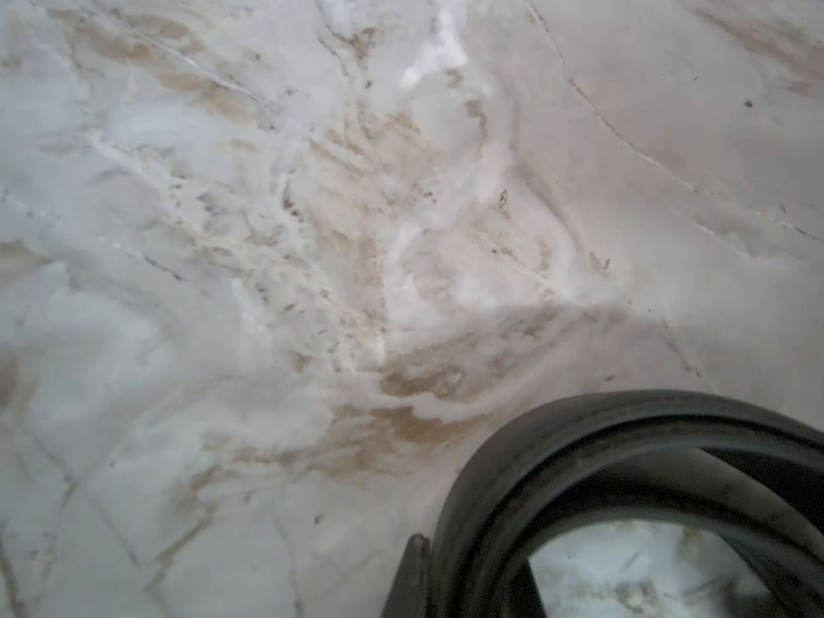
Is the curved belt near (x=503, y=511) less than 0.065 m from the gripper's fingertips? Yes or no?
yes
